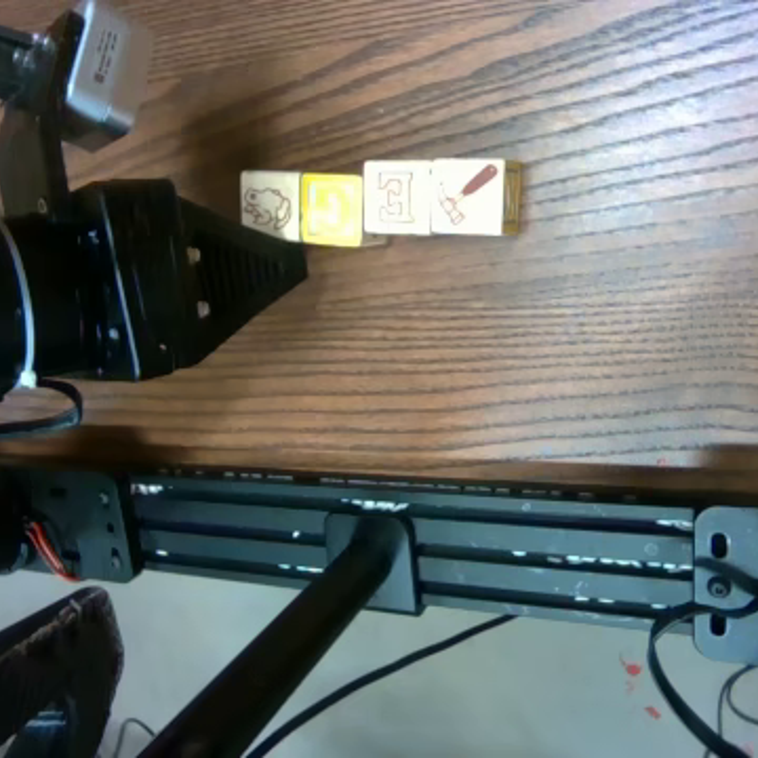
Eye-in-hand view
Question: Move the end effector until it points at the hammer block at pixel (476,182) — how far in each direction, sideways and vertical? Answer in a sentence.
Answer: Shift it 1.2 cm to the right and 2.8 cm up.

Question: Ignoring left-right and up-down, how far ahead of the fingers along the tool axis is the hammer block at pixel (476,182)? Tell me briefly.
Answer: 20.9 cm ahead.

